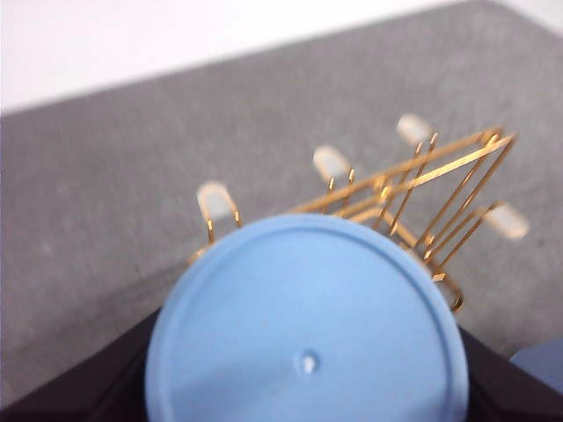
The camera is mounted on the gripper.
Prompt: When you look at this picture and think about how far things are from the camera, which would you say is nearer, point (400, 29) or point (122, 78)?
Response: It's point (122, 78).

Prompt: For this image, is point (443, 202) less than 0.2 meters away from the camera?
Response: no

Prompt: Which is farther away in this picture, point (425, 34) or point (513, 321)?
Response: The farther one is point (425, 34).

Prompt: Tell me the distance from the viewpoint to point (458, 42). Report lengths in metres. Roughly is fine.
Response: I'd estimate 0.69 meters.

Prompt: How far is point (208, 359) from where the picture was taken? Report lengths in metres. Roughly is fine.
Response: 0.07 meters from the camera.

